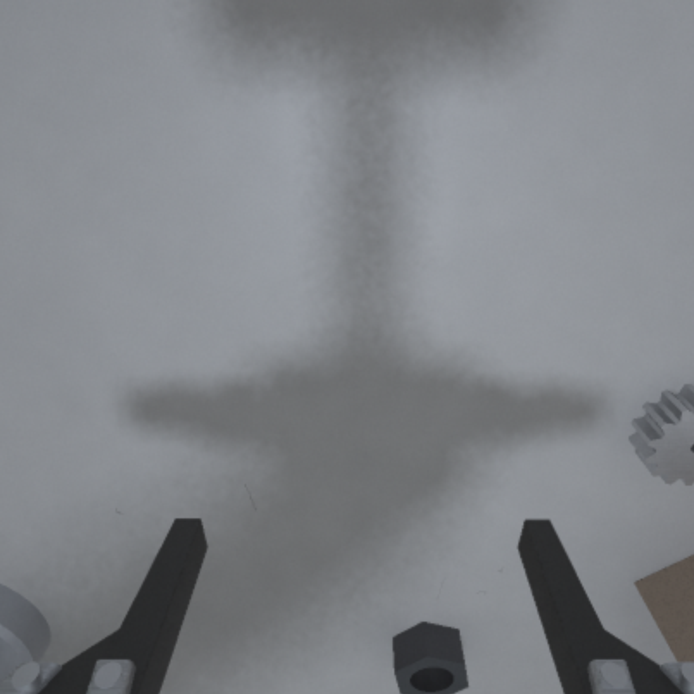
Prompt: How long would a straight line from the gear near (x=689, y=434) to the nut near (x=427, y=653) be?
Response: About 16.9 centimetres

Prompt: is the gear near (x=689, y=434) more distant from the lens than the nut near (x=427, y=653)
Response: Nope

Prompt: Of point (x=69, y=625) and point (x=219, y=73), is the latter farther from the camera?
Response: Nope

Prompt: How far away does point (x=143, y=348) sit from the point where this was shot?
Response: About 19.6 centimetres

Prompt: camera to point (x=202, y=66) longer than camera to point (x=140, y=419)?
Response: Nope

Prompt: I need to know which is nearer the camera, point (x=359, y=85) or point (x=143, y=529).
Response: Point (x=359, y=85)

